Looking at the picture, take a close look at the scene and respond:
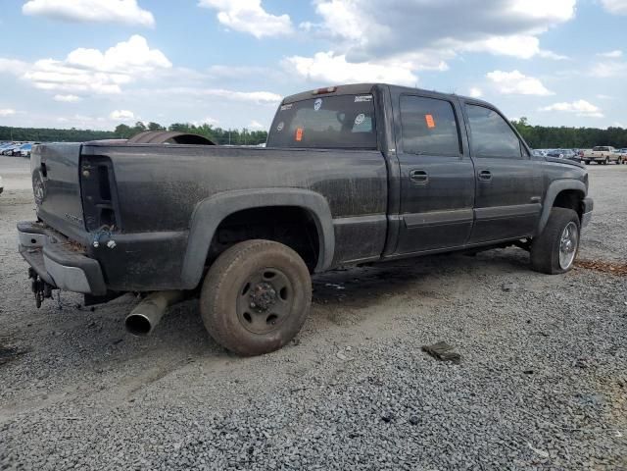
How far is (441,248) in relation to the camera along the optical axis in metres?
4.53

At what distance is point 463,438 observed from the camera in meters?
2.48

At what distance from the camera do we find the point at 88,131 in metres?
61.1

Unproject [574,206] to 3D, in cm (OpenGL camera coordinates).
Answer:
(315, 35, -616)

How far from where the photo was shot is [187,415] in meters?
2.68

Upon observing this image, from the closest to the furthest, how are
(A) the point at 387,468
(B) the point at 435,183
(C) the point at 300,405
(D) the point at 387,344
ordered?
1. (A) the point at 387,468
2. (C) the point at 300,405
3. (D) the point at 387,344
4. (B) the point at 435,183

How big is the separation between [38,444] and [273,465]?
3.73ft

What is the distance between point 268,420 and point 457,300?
2633 mm

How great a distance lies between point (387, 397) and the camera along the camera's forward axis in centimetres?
286

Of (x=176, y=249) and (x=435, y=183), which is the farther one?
(x=435, y=183)

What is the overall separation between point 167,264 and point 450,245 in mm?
2618

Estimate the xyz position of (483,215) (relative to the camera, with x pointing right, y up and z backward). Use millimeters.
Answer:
(1576, 186, -4738)

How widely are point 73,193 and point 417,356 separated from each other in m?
2.42

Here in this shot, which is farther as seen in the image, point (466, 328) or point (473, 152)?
point (473, 152)

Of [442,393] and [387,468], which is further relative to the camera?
[442,393]

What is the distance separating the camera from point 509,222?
5074mm

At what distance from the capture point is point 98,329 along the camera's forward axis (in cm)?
396

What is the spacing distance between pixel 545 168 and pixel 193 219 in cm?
409

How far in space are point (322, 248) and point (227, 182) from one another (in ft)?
2.93

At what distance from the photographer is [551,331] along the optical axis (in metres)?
3.93

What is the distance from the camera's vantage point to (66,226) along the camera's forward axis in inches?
132

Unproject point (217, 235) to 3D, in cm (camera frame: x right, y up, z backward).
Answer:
(-66, 0, -351)

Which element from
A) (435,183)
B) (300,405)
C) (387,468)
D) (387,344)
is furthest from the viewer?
(435,183)
